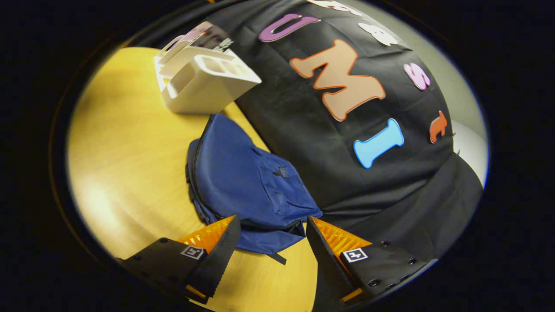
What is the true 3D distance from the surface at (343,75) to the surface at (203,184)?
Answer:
24.5 in
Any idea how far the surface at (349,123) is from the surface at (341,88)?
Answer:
6.9 in
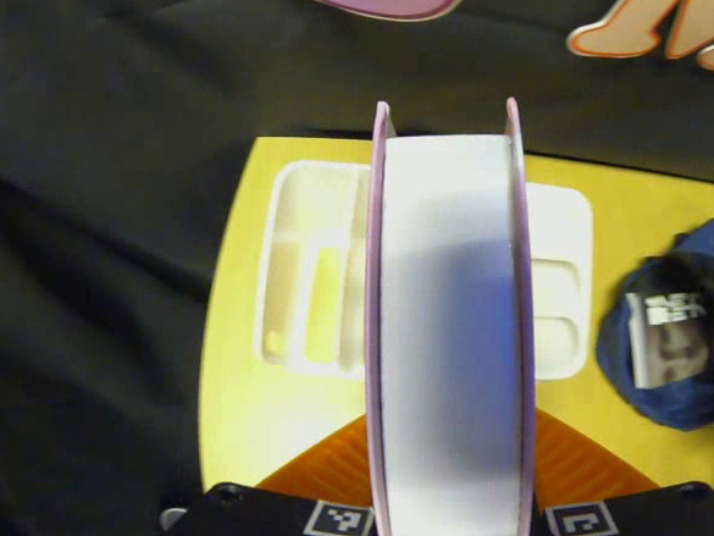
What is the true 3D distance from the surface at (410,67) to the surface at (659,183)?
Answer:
23.2 in
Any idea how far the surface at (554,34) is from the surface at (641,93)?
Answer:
7.1 in
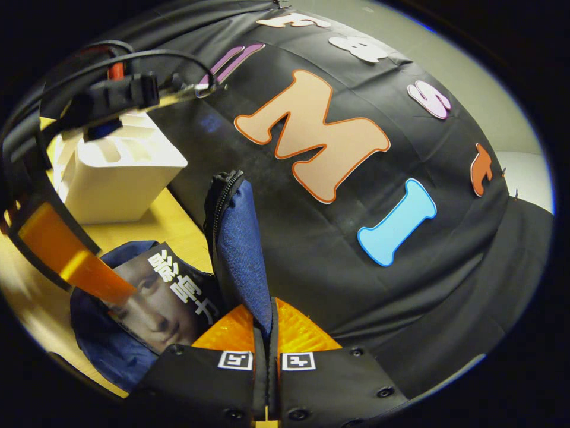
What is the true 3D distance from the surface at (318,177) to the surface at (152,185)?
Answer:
15.6 in
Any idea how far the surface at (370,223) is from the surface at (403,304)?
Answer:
15.8 in
